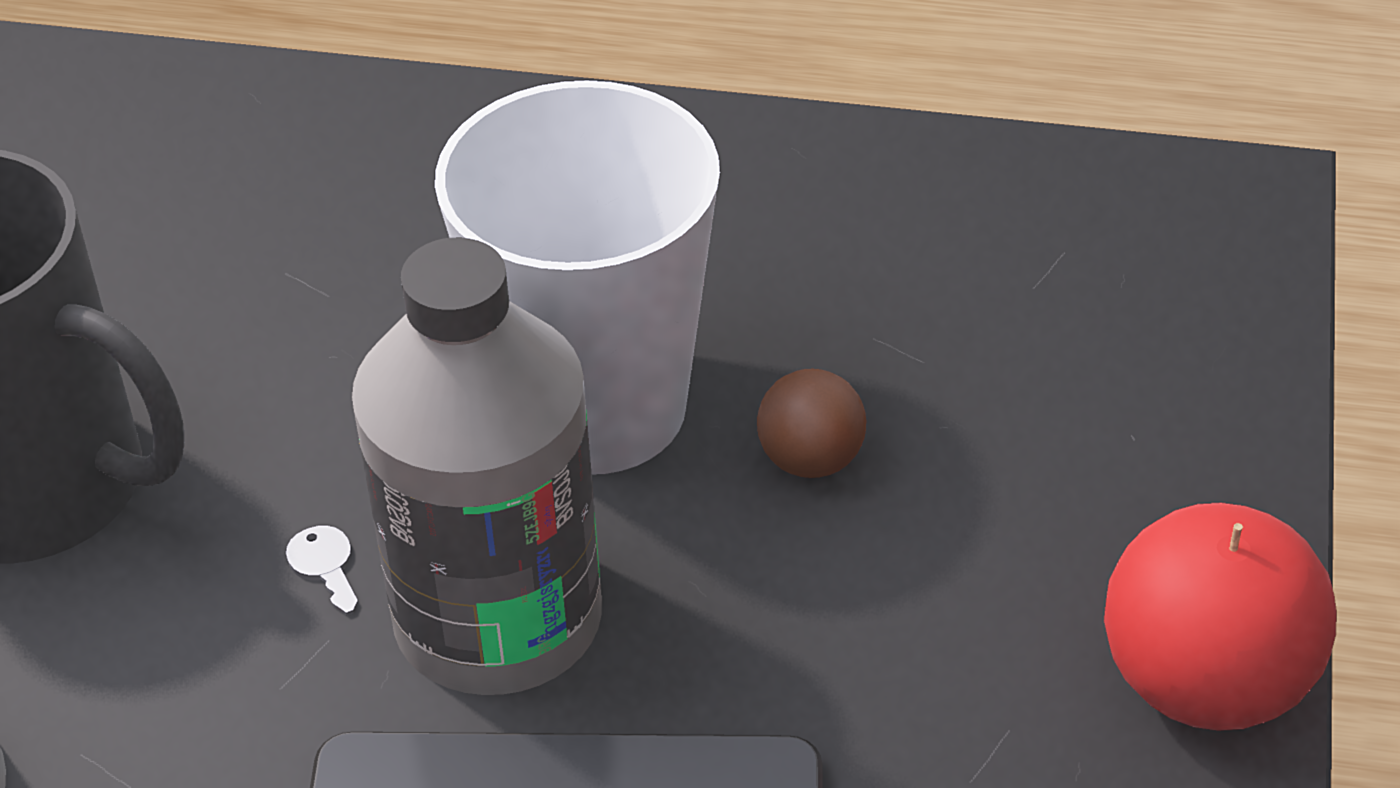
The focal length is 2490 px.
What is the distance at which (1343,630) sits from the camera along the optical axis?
1.58 metres

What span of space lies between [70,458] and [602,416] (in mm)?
176

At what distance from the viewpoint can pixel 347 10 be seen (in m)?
2.05

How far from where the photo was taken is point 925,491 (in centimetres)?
85.3

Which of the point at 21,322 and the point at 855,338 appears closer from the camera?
the point at 21,322

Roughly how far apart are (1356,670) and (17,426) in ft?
3.29

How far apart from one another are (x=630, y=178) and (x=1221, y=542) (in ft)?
0.79

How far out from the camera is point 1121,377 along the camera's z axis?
88.8 cm

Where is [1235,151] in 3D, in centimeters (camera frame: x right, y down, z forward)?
(20.9, -9.5, 97.1)

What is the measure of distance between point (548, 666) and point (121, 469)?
16.0 centimetres

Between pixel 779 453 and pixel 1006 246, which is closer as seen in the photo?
pixel 779 453

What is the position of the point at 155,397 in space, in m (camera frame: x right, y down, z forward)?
(-0.172, 0.001, 0.788)

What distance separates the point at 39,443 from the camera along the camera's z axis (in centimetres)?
80.6

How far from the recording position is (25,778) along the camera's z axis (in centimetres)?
77.9

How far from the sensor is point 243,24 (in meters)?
2.04

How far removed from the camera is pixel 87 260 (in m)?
0.80

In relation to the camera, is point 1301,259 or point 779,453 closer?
point 779,453

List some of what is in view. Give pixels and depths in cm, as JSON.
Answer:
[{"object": "bottle", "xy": [479, 478], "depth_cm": 72.2}, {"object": "cup", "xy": [591, 206], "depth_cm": 86.4}]
